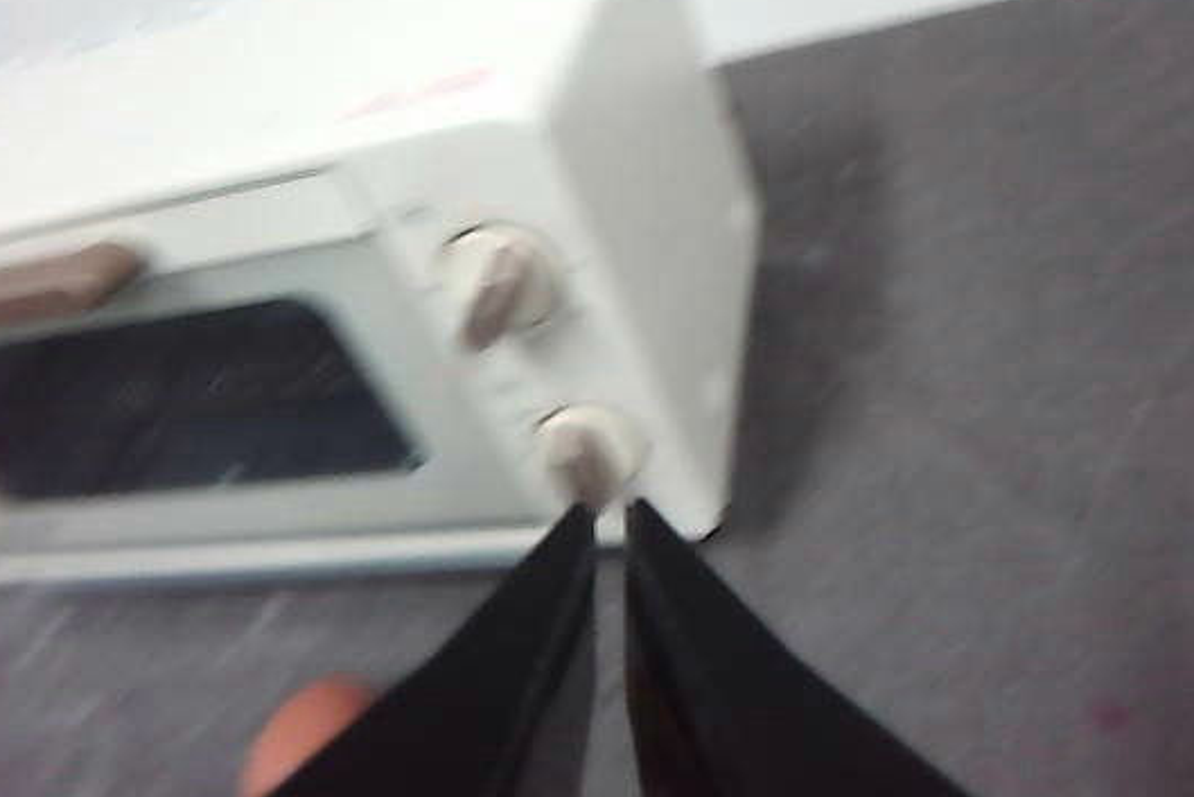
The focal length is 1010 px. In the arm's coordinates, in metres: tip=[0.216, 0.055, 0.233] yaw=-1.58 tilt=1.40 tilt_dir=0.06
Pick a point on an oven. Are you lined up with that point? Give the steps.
Oven: pixel (319, 244)
Going straight down, the gripper lands: below the picture
Gap right in the picture ~ -0.103 m
Gap up in the picture ~ 0.178 m
Picture right, in the arm's axes = (cos(yaw), sin(yaw)) = (cos(-1.58), sin(-1.58)) = (-0.009, -1.000)
Picture up, in the arm's axes = (-sin(yaw), cos(yaw)) = (1.000, -0.009)
Move = gap right * picture right + gap up * picture up = -0.103 * (-0.009, -1.000) + 0.178 * (1.000, -0.009) = (0.179, 0.101) m
Target = tip + move = (0.216, 0.055) + (0.179, 0.101) = (0.395, 0.156) m
Length of the move = sqrt(0.179**2 + 0.101**2) = 0.206 m
Lined up (within 0.02 m)? 0.206 >= 0.02, so no
